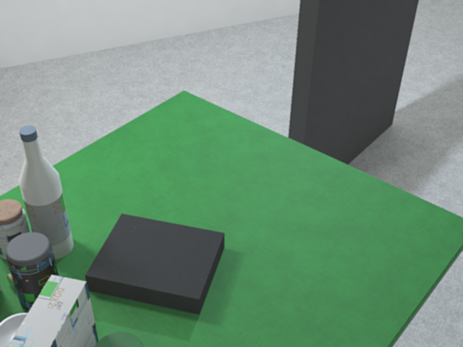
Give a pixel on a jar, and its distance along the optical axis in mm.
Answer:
[30, 265], 1083 mm

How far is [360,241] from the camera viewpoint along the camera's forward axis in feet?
4.34

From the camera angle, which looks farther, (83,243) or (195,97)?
(195,97)

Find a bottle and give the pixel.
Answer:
[43, 195]

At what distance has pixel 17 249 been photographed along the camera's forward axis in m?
1.09

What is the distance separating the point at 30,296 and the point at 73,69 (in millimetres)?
2313

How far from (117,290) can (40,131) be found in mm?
1791

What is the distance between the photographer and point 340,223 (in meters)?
1.37

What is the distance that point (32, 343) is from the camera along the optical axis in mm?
854

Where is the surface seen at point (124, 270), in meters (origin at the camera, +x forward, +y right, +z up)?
(1.187, -0.209, -0.188)

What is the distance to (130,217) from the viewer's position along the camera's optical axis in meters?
1.31

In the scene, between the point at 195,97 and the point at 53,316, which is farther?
the point at 195,97

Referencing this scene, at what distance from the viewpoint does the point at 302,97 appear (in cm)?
208.2

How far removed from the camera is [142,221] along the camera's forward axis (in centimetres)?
129.6

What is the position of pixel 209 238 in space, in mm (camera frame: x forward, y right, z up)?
(1257, -46, -135)

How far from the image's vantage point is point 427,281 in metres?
1.24

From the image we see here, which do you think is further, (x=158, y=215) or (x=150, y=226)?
(x=158, y=215)

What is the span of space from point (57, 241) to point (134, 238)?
0.16 meters

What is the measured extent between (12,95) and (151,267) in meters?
2.15
